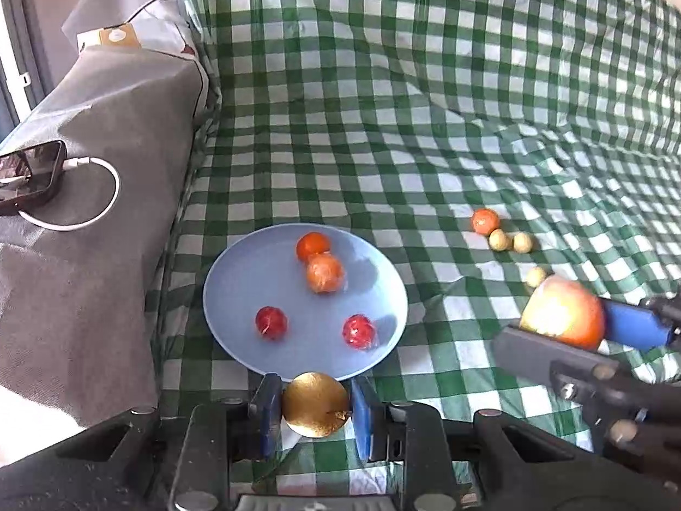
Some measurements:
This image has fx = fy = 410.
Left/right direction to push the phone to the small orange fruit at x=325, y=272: right.
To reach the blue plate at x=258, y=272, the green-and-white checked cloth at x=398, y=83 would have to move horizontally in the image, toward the left.
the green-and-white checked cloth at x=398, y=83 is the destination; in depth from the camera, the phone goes farther
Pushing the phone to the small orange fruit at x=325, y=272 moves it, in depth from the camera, farther
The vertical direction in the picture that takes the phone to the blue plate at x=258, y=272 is down.
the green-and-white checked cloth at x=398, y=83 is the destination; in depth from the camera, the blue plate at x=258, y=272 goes farther
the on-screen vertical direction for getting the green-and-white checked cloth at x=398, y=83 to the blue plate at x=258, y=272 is down
